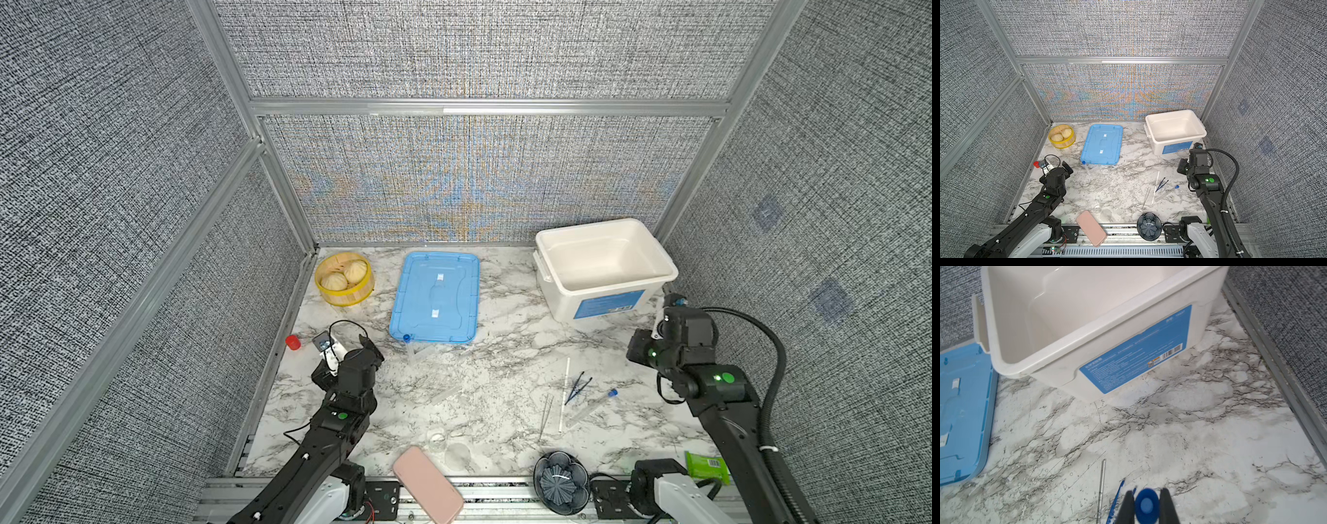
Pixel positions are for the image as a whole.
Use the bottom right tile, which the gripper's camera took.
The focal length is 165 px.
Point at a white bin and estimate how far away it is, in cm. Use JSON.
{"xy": [1057, 378], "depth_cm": 22.3}
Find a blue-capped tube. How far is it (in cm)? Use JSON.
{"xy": [1146, 505], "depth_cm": 8.7}
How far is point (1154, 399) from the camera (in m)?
0.320
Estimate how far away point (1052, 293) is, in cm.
31.1
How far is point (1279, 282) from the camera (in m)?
0.309
